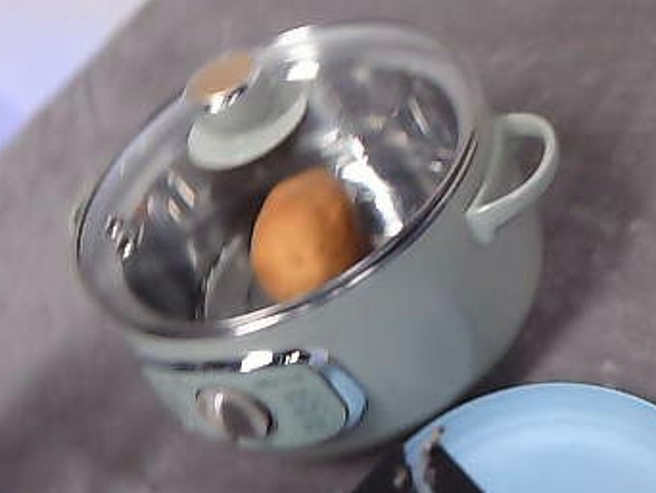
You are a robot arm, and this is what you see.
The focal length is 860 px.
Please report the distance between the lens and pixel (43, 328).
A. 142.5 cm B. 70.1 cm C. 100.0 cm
B. 70.1 cm
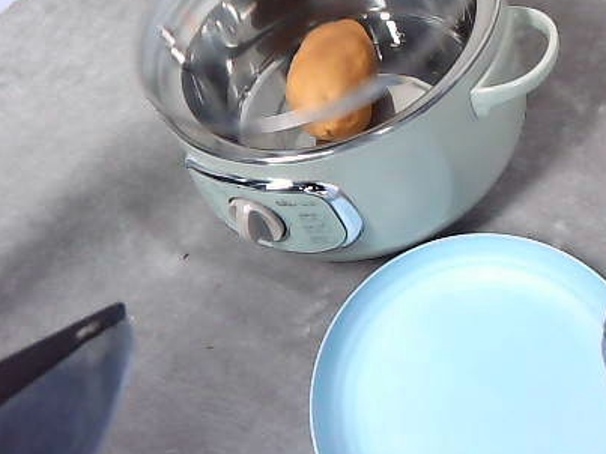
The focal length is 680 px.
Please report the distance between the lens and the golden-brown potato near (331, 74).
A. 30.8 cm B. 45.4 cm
B. 45.4 cm
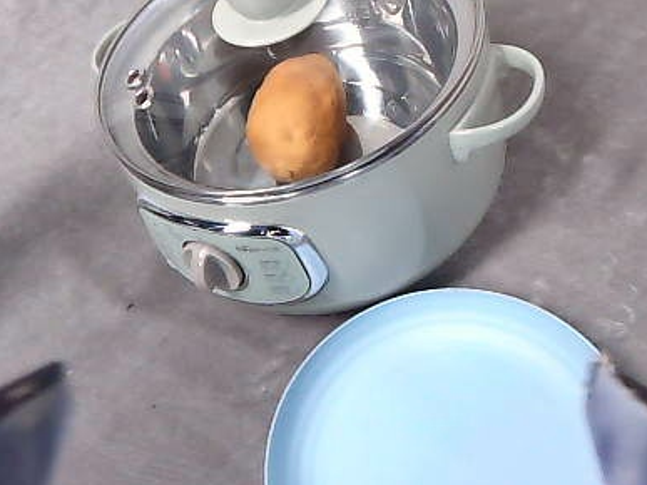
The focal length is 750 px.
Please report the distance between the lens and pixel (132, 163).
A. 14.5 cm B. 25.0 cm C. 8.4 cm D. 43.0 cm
D. 43.0 cm
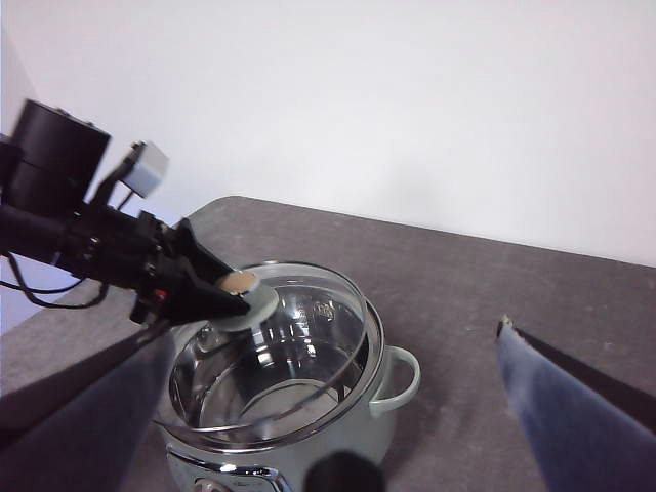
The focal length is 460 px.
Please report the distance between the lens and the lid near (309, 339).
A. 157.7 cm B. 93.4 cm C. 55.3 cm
C. 55.3 cm
